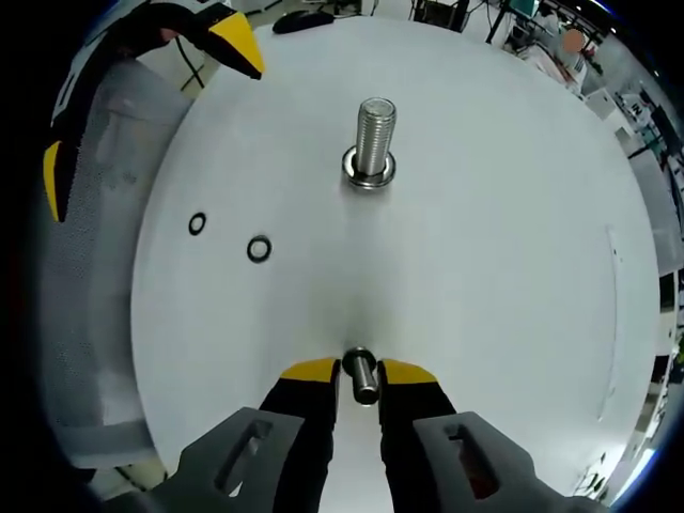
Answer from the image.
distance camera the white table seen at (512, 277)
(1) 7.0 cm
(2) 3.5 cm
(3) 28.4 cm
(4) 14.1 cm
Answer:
4
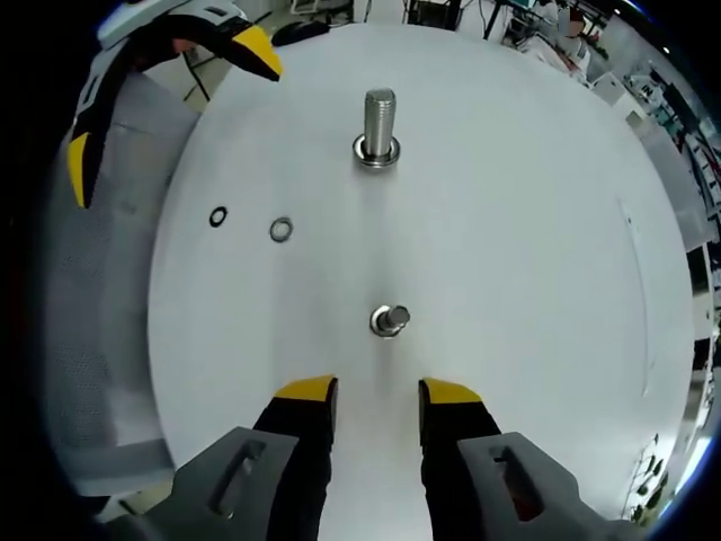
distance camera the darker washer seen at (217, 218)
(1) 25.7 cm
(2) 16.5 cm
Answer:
2
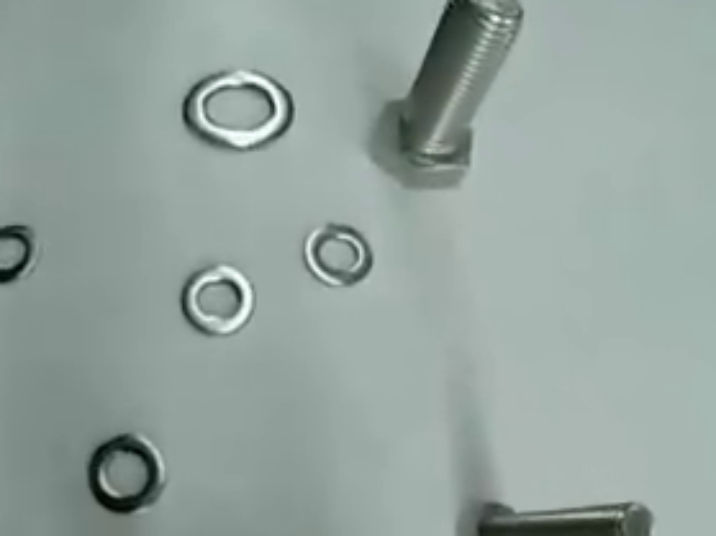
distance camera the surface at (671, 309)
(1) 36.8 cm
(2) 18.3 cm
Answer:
2
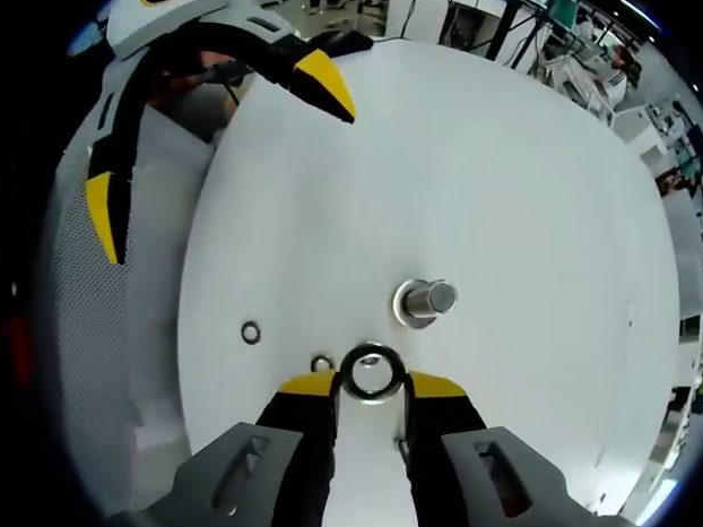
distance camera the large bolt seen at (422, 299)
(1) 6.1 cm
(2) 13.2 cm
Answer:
2
